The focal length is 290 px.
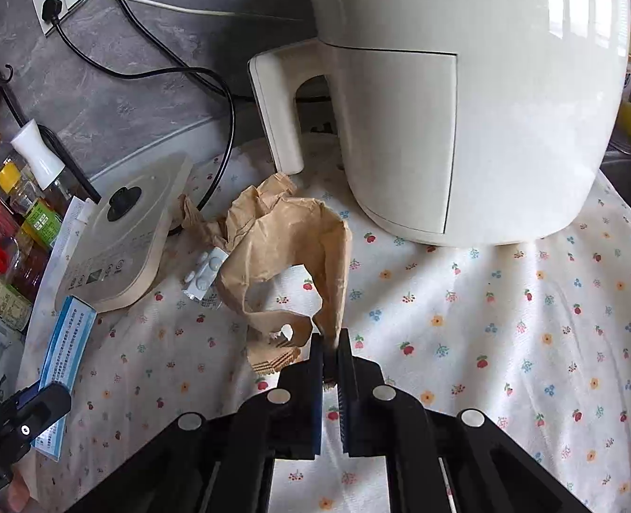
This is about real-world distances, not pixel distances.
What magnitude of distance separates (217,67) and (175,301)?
0.889 feet

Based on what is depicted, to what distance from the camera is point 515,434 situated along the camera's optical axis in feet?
0.351

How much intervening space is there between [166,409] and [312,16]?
39.8 cm

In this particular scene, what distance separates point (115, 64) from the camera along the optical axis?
23.9 centimetres

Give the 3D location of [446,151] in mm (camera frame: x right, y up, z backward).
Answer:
(63, 51, -124)

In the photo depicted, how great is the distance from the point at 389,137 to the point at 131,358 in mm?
243

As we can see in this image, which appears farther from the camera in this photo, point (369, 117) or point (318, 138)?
point (318, 138)

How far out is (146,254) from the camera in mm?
224

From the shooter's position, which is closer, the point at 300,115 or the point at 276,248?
the point at 276,248

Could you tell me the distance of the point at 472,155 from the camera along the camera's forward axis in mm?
121

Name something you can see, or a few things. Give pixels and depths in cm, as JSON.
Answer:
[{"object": "white appliance", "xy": [467, 97], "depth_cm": 9.8}, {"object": "crumpled brown paper", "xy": [288, 243], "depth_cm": 12.5}]

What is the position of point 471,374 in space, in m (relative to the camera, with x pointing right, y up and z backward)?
(0.086, -0.065, -0.135)

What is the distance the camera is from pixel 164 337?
197 millimetres

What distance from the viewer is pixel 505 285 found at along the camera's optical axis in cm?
15.8

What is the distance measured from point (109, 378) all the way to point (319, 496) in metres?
0.191

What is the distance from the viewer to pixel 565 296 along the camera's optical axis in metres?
0.142

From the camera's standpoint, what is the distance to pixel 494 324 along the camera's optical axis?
0.146m

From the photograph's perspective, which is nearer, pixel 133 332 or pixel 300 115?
pixel 133 332
